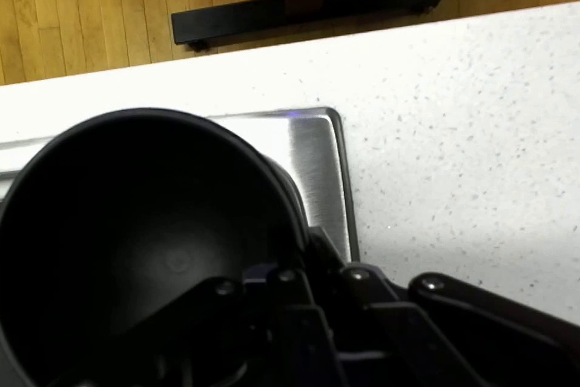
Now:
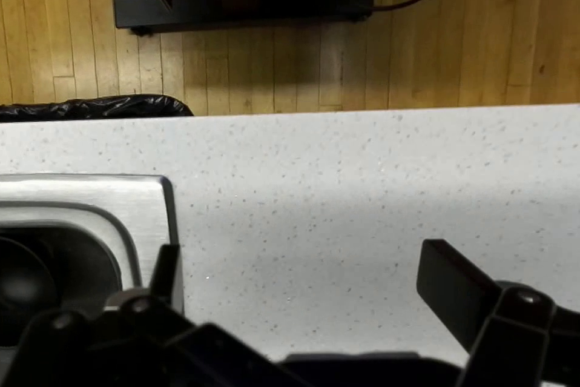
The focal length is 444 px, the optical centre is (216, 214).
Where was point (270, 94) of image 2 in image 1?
hidden
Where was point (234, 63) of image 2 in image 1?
hidden
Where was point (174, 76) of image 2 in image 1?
hidden
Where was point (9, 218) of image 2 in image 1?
hidden
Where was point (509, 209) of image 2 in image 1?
out of view
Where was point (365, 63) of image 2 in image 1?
hidden
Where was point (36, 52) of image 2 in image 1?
hidden
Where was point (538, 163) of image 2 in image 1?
out of view
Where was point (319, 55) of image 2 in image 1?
hidden
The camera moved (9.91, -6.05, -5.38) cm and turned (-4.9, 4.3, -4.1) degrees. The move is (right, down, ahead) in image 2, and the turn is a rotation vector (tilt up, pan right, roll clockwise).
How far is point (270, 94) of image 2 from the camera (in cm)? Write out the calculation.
Match in image 1: hidden, so can't triangulate
Estimated depth ≈ 119.6 cm
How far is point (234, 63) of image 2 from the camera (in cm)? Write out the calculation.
Match in image 1: hidden, so can't triangulate
Estimated depth ≈ 118.4 cm
